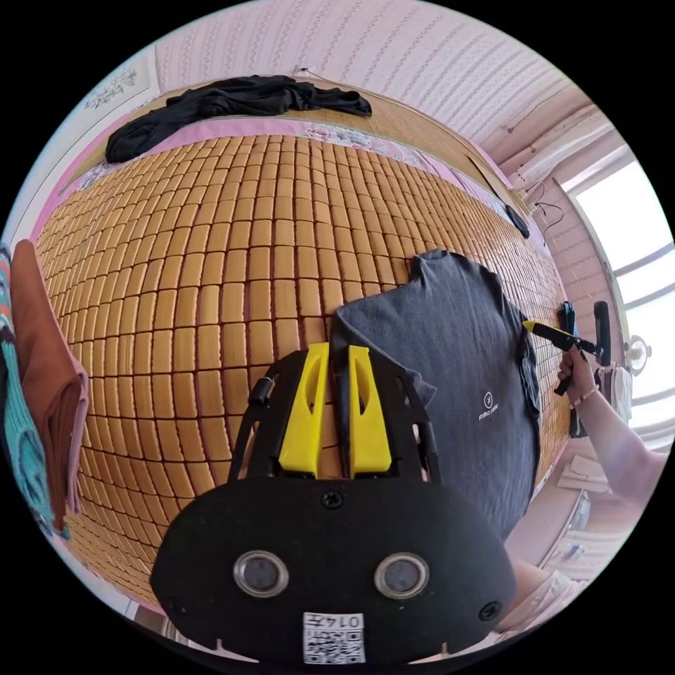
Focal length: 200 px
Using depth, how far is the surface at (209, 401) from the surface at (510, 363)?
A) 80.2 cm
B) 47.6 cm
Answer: B) 47.6 cm
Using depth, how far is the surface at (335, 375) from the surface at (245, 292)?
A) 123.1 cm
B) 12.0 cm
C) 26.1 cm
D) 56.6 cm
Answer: B) 12.0 cm
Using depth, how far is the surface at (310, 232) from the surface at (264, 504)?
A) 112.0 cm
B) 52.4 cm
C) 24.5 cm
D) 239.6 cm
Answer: C) 24.5 cm
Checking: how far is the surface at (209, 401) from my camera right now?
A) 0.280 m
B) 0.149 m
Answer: B) 0.149 m
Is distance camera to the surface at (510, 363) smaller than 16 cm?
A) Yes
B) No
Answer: B) No
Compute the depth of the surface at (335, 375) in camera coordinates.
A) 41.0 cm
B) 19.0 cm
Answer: B) 19.0 cm
